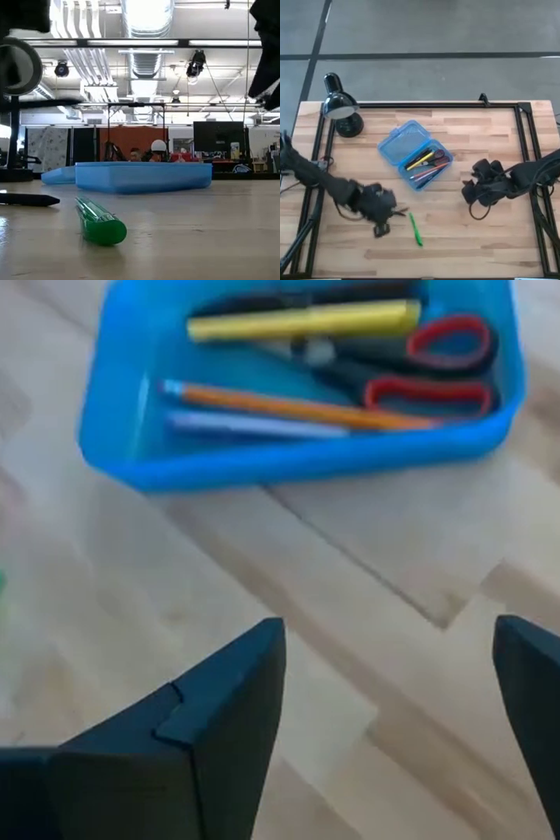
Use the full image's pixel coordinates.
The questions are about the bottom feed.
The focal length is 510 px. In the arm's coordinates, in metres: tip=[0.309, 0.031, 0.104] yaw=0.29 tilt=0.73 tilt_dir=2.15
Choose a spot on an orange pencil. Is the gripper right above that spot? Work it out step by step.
Orange pencil: pixel (280, 406)
Where the gripper would land: (445, 689)
Offset right in the picture ~ -0.079 m
Offset up in the picture ~ 0.148 m
Picture right, in the arm's axes = (cos(yaw), sin(yaw)) = (cos(0.29), sin(0.29)) = (0.958, 0.286)
Picture up, in the arm's axes = (-sin(yaw), cos(yaw)) = (-0.286, 0.958)
Move = offset right * picture right + offset up * picture up = -0.079 * (0.958, 0.286) + 0.148 * (-0.286, 0.958) = (-0.118, 0.119) m
Goal = tip + move = (0.309, 0.031) + (-0.118, 0.119) = (0.191, 0.150) m
Distance to move = sqrt((-0.118)**2 + 0.119**2) = 0.168 m
Lined up (within 0.02 m)? 0.168 >= 0.02, so no
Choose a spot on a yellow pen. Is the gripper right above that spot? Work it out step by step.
Yellow pen: pixel (302, 324)
Where the gripper would land: (445, 689)
Offset right in the picture ~ -0.068 m
Offset up in the picture ~ 0.197 m
Picture right, in the arm's axes = (cos(yaw), sin(yaw)) = (cos(0.29), sin(0.29)) = (0.958, 0.286)
Picture up, in the arm's axes = (-sin(yaw), cos(yaw)) = (-0.286, 0.958)
Move = offset right * picture right + offset up * picture up = -0.068 * (0.958, 0.286) + 0.197 * (-0.286, 0.958) = (-0.121, 0.169) m
Goal = tip + move = (0.309, 0.031) + (-0.121, 0.169) = (0.188, 0.200) m
Distance to move = sqrt((-0.121)**2 + 0.169**2) = 0.208 m
Lined up (within 0.02 m)? 0.208 >= 0.02, so no
